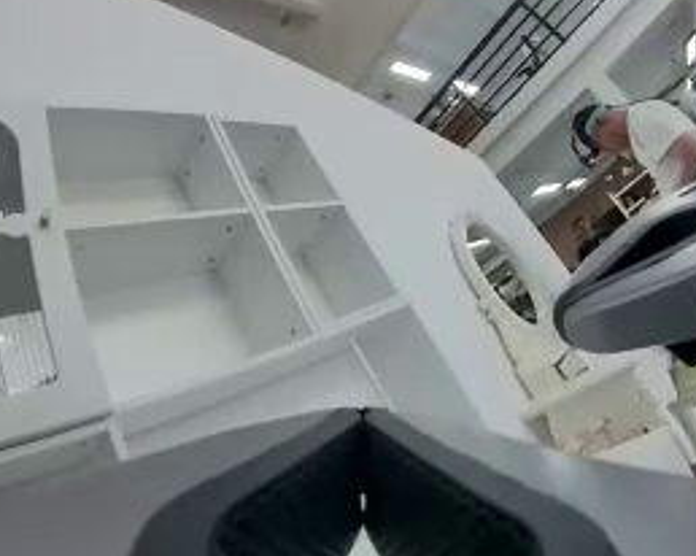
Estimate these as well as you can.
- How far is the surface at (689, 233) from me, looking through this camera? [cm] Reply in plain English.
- In this image, the depth of the surface at (689, 233) is roughly 16.2 cm.
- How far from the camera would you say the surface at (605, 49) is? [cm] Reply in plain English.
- In this image, the depth of the surface at (605, 49) is roughly 314.1 cm.
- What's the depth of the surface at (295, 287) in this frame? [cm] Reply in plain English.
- The camera sees the surface at (295, 287) at a depth of 84.9 cm.
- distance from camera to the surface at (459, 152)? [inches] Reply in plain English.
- Looking through the camera, the surface at (459, 152) is about 100.8 in away.
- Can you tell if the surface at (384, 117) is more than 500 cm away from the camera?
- No
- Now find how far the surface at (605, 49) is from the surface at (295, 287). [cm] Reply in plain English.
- The surface at (605, 49) lies at a distance from the surface at (295, 287) of about 409.2 cm.
